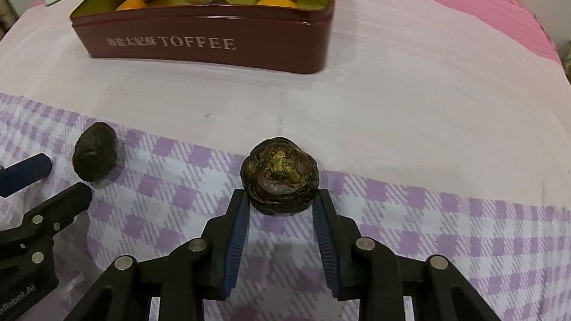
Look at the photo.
- Turn this photo 90° to the right: does the wrinkled dark fruit at (280, 178) end up above or below the smoother dark fruit at (95, 156)?
= below
- For the smoother dark fruit at (95, 156) to have a larger x coordinate than the wrinkled dark fruit at (280, 178), which way must the x-axis increase across the image: left or right?
= left
